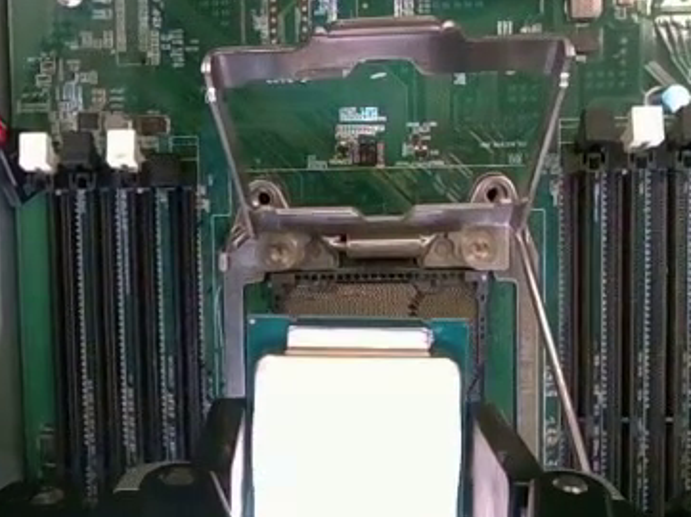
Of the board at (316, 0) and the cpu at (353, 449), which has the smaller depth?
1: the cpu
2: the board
1
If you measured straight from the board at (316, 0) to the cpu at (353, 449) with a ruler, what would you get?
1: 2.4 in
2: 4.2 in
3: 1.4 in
2
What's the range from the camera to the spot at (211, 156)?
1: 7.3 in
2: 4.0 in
1
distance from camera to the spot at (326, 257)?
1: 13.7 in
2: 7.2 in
2
